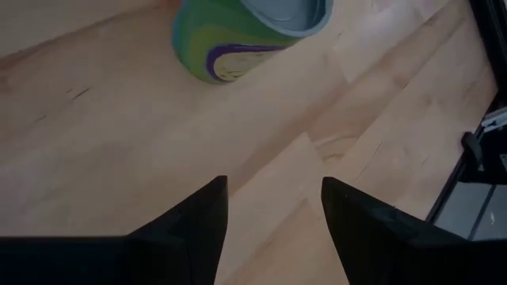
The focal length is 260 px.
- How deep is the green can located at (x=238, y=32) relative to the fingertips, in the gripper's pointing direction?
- About 3.3 centimeters
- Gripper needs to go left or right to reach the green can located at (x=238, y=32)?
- Left
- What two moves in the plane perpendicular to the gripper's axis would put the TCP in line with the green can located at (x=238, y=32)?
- 1.8 centimeters left, then 6.4 centimeters up
